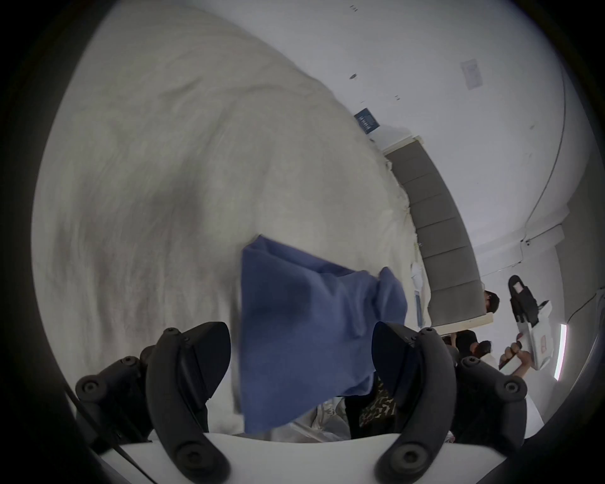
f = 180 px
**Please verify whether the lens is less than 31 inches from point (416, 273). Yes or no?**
Yes

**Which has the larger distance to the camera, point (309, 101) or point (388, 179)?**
Point (388, 179)

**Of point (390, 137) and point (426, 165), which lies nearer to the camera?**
Point (426, 165)

